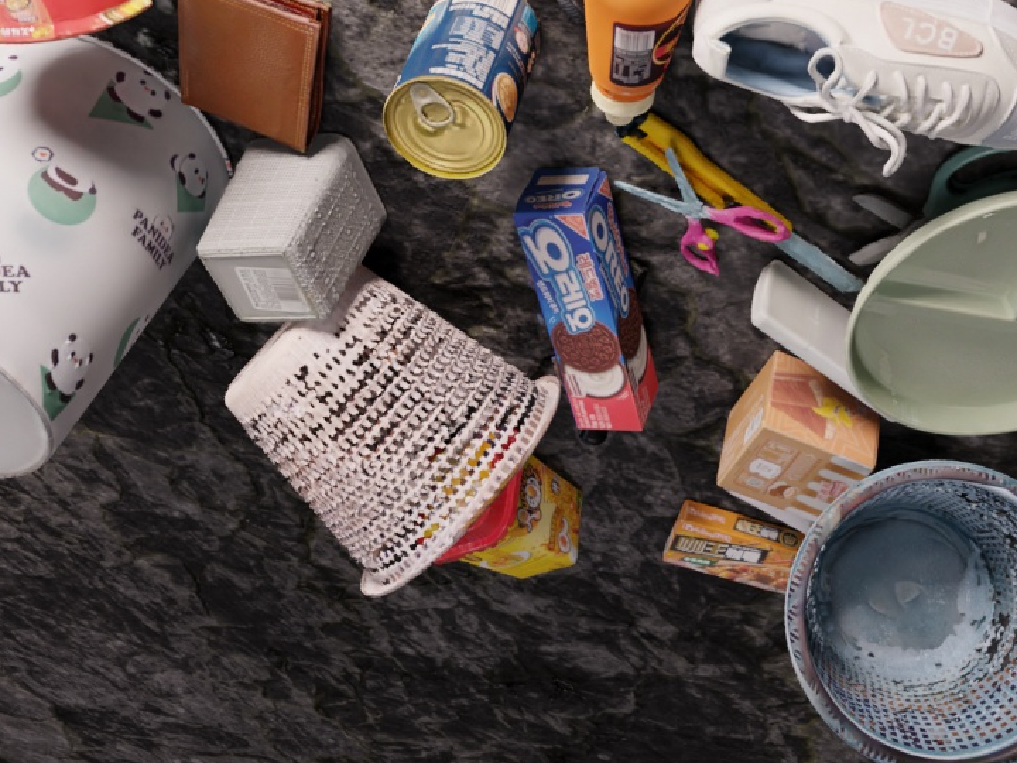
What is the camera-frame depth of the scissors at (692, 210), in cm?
89.6
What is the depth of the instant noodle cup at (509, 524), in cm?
117.1
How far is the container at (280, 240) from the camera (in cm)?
94.0
